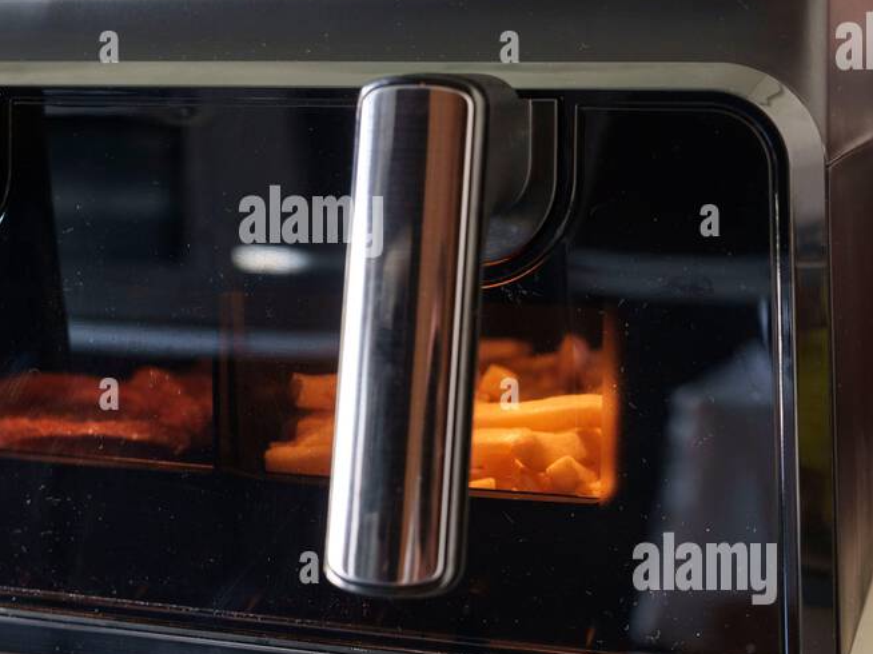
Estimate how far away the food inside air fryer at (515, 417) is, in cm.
40.5
